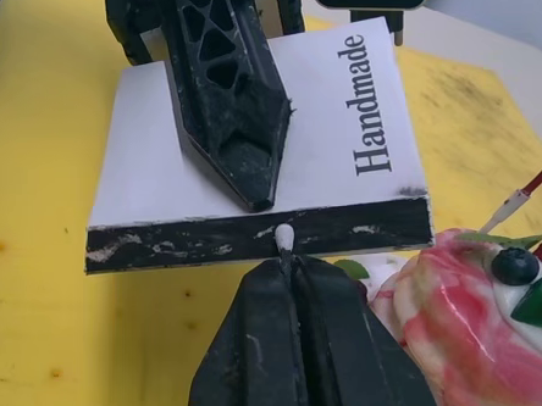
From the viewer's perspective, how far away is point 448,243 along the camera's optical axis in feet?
0.608

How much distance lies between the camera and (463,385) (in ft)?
0.522

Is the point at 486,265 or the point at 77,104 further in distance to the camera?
the point at 77,104

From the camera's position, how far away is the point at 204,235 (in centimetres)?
11.3

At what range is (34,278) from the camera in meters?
0.175

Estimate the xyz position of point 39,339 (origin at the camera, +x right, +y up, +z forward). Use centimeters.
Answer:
(-8.1, -4.8, 16.1)

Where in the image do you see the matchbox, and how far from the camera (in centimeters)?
(327, 134), 12.2 centimeters

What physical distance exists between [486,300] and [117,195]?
12.5 centimetres

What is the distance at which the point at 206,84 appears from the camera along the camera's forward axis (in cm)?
12.1

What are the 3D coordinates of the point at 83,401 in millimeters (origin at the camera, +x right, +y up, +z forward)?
(-63, -67, 153)

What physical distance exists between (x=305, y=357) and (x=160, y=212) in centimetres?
6.0

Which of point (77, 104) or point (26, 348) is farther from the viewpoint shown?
point (77, 104)

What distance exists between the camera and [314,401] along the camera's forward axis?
0.211 feet

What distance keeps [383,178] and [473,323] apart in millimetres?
76

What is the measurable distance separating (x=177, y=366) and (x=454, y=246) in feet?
0.374

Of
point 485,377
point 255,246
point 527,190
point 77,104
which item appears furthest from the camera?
point 77,104

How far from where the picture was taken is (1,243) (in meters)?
0.179

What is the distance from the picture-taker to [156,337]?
0.587ft
